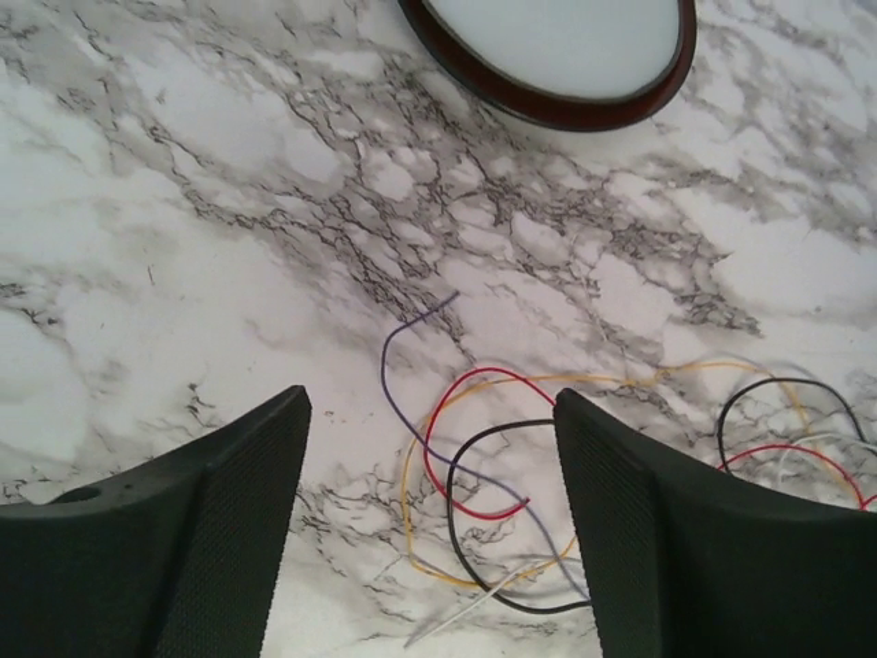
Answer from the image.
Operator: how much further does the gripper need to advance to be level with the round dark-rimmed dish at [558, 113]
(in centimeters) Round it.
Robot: Approximately 20 centimeters
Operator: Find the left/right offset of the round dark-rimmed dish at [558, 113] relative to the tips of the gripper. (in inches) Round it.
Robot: Right: 3 inches
